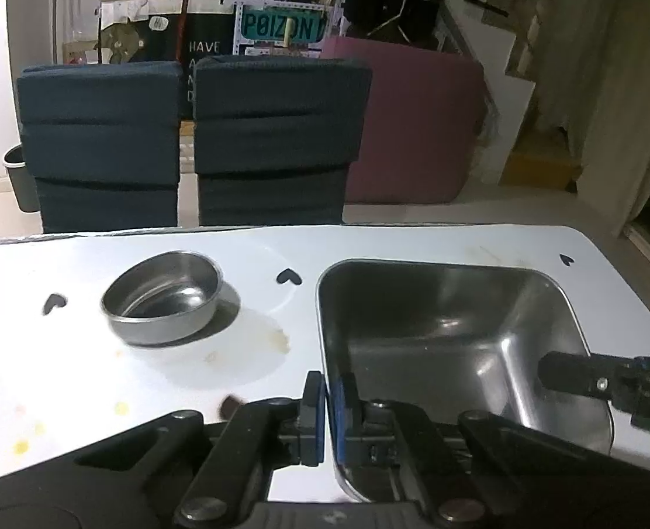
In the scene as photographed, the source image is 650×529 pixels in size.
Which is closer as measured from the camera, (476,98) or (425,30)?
(425,30)

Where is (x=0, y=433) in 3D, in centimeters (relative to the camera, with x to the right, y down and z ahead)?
(-28.2, 14.2, 27.7)

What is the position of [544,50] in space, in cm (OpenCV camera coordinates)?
(131.5, -130.8, 216.7)

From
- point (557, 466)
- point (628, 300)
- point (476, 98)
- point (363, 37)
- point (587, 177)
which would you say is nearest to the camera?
point (557, 466)

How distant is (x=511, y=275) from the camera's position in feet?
0.653

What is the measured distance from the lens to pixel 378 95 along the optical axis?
173.6cm

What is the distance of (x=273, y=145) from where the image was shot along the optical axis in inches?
36.13

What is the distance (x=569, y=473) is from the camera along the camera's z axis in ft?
0.207

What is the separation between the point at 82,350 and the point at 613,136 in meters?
2.955

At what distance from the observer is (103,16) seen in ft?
4.962

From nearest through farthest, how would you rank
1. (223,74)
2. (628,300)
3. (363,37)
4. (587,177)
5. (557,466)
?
(557,466) → (628,300) → (223,74) → (363,37) → (587,177)

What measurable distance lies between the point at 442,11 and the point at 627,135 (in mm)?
1449

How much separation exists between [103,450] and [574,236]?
75.7cm

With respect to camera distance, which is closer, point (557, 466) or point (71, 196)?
point (557, 466)

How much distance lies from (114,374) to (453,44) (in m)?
2.054

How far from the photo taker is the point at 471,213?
219.5 cm

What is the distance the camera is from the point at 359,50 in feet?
5.304

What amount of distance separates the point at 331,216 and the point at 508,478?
3.469 feet

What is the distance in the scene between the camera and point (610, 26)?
207.8cm

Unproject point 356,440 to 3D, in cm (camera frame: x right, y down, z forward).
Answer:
(0.7, 4.1, 9.6)

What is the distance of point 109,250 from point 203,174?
1.553ft

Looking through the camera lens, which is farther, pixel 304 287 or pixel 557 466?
pixel 304 287

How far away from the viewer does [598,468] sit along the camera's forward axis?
0.204ft
